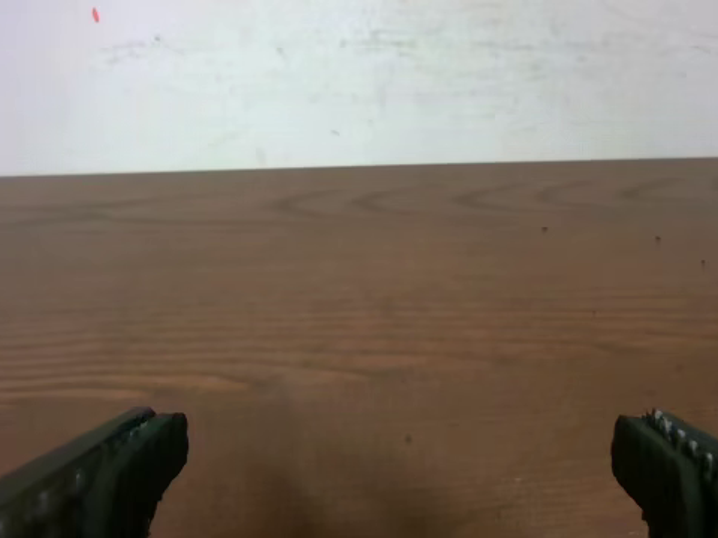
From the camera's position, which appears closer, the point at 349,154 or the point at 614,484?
the point at 614,484

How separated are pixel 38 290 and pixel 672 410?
0.469 m

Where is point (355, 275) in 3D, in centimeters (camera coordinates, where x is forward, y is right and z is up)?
(41.2, -0.2, -0.6)

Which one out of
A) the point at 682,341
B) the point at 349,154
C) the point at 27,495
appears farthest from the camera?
the point at 349,154

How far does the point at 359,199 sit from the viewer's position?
530 mm

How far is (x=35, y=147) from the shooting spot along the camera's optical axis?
564 millimetres

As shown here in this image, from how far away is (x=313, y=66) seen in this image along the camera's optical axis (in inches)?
21.27

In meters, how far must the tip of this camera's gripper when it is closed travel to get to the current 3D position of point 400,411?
0.205

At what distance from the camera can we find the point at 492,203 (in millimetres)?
515

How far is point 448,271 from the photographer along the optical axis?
1.352ft

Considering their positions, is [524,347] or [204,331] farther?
[204,331]

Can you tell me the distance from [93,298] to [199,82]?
269 millimetres

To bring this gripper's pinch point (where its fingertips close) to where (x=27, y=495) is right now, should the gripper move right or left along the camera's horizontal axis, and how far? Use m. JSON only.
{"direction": "left", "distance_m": 0.050}

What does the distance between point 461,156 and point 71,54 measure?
438 mm

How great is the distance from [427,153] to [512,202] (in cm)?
13.9

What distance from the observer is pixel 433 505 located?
0.242m

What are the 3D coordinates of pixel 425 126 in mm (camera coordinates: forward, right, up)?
(585, 82, 174)

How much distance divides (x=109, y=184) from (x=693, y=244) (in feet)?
2.036

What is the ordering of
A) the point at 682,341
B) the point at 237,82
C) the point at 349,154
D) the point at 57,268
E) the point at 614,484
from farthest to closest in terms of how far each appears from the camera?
the point at 349,154 > the point at 237,82 > the point at 57,268 > the point at 682,341 > the point at 614,484

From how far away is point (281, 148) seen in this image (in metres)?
0.587

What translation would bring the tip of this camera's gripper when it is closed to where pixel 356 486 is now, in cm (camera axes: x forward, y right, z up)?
(15.9, -0.9, -8.0)

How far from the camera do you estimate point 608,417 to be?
281 millimetres

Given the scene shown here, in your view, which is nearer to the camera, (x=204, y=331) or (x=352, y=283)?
(x=204, y=331)

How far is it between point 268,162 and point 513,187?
11.50 inches

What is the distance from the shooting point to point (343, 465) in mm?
265

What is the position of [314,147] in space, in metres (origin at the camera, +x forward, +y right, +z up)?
(0.589, -0.051, 0.146)

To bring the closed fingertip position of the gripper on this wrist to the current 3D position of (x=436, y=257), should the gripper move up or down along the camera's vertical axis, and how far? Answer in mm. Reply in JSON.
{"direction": "up", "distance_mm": 44}
